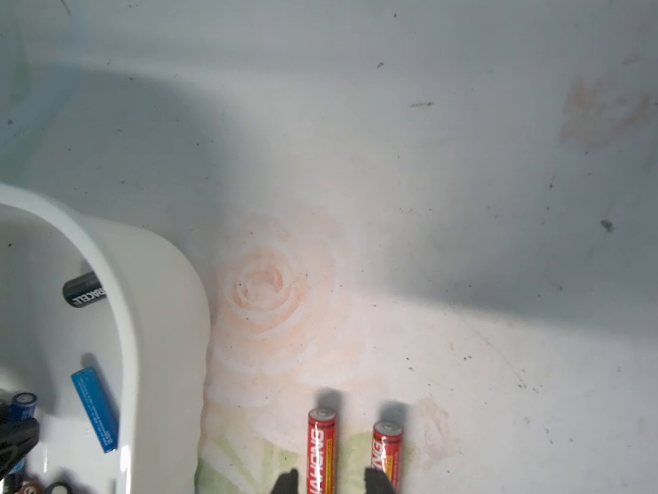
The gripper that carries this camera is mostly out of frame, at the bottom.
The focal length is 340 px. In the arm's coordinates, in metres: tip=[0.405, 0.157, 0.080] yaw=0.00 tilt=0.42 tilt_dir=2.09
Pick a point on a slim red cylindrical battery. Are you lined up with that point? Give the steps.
Slim red cylindrical battery: pixel (320, 415)
Spot straight below the gripper: (352, 388)
Gap right in the image ≈ -0.014 m
Gap up in the image ≈ -0.011 m
Image right, in the arm's axes = (cos(yaw), sin(yaw)) = (cos(0.00), sin(0.00)) = (1.000, 0.000)
Image up, in the arm's axes = (-sin(yaw), cos(yaw)) = (0.000, 1.000)
Move = gap right × image right + gap up × image up = -0.014 × (1.000, 0.000) + (-0.011) × (0.000, 1.000) = (-0.014, -0.011) m
Goal = tip + move = (0.405, 0.157) + (-0.014, -0.011) = (0.391, 0.146) m
Distance to move = √((-0.014)² + (-0.011)²) = 0.018 m
Lined up (within 0.02 m)? 0.018 < 0.02, so yes
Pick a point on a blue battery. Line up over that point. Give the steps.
Blue battery: pixel (87, 384)
Spot straight below the gripper: (352, 388)
Gap right in the image ≈ -0.141 m
Gap up in the image ≈ -0.008 m
Image right, in the arm's axes = (cos(yaw), sin(yaw)) = (cos(0.00), sin(0.00)) = (1.000, 0.000)
Image up, in the arm's axes = (-sin(yaw), cos(yaw)) = (0.000, 1.000)
Move = gap right × image right + gap up × image up = -0.141 × (1.000, 0.000) + (-0.008) × (0.000, 1.000) = (-0.141, -0.008) m
Goal = tip + move = (0.405, 0.157) + (-0.141, -0.008) = (0.264, 0.149) m
Distance to move = √((-0.141)² + (-0.008)²) = 0.141 m
Lined up already (within 0.02 m)? 0.141 ≥ 0.02, so no
